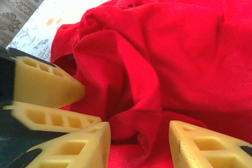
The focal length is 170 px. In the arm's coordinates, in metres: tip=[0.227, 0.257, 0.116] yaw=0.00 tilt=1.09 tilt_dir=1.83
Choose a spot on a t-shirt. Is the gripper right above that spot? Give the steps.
T-shirt: at (179, 44)
Where the gripper would land: (179, 147)
Offset right in the image ≈ 0.022 m
Offset up in the image ≈ 0.097 m
Image right, in the arm's axes = (cos(yaw), sin(yaw)) = (cos(0.00), sin(0.00)) = (1.000, 0.000)
Image up, in the arm's axes = (-sin(yaw), cos(yaw)) = (0.000, 1.000)
Move = offset right × image right + offset up × image up = 0.022 × (1.000, 0.000) + 0.097 × (0.000, 1.000) = (0.022, 0.097) m
Target = tip + move = (0.227, 0.257) + (0.022, 0.097) = (0.249, 0.354) m
Distance to move = √(0.022² + 0.097²) = 0.099 m
Lined up (within 0.02 m)? 0.099 ≥ 0.02, so no
